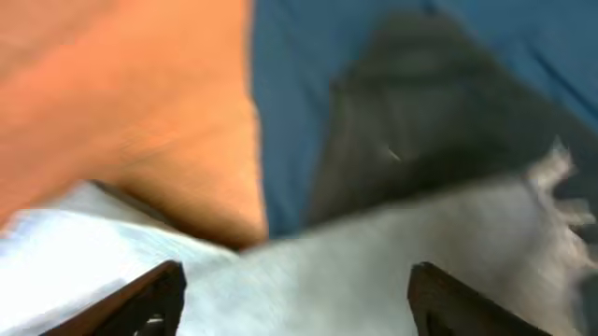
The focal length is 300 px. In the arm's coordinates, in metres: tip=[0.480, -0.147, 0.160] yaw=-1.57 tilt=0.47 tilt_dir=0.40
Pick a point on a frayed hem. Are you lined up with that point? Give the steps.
Frayed hem: at (548, 172)
Spot straight below the gripper: (331, 214)
Gap right in the picture ≈ 0.136 m
Gap up in the picture ≈ 0.032 m
Picture right, in the arm's axes = (cos(yaw), sin(yaw)) = (cos(-1.57), sin(-1.57)) = (0.001, -1.000)
Picture up, in the arm's axes = (-sin(yaw), cos(yaw)) = (1.000, 0.001)
Move = gap right × picture right + gap up × picture up = 0.136 × (0.001, -1.000) + 0.032 × (1.000, 0.001) = (0.032, -0.136) m
Goal = tip + move = (0.480, -0.147) + (0.032, -0.136) = (0.512, -0.283) m
Length of the move = √(0.032² + (-0.136)²) = 0.140 m
Lined up (within 0.02 m)? 0.140 ≥ 0.02, so no
